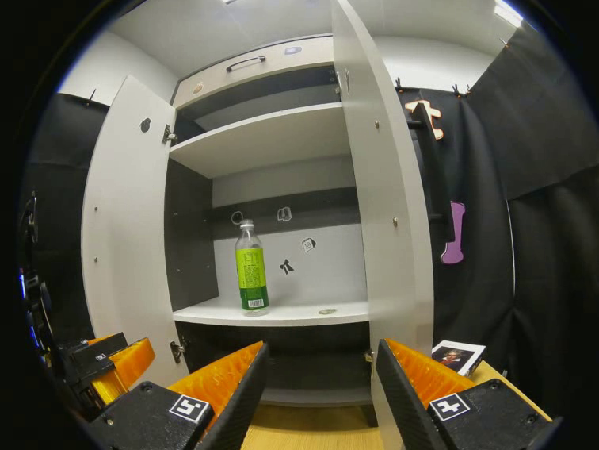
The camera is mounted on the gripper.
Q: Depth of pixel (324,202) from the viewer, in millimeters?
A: Around 727 mm
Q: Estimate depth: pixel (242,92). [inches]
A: Around 23.0 in
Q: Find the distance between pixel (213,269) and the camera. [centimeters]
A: Around 79.7 cm
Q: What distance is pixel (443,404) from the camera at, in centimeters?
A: Around 5.7 cm
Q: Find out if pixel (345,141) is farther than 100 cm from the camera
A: No
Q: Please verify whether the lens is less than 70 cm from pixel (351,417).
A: Yes
